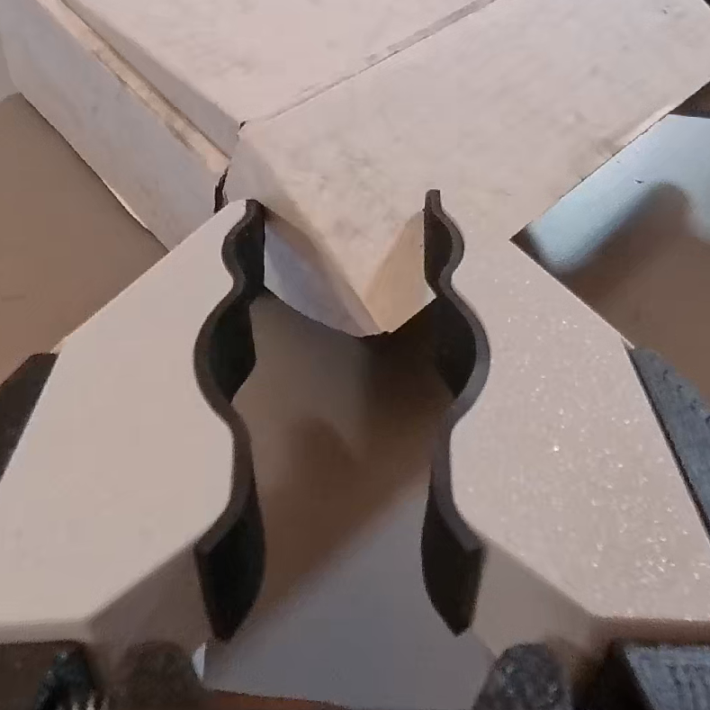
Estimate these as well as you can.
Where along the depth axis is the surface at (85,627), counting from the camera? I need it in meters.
The surface at (85,627) sits 0.066 m from the camera.
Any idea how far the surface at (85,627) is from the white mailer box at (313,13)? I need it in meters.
As the crow flies, the surface at (85,627) to the white mailer box at (313,13) is 0.146 m.
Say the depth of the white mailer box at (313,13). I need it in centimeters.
Measured from the camera, the white mailer box at (313,13) is 16.5 cm away.
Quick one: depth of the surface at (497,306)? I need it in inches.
In camera coordinates, the surface at (497,306) has a depth of 4.0 in.
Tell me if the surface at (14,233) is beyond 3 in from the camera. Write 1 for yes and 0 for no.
1
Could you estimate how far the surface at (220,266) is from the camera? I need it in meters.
Relative to the camera, the surface at (220,266) sits at a depth of 0.110 m.
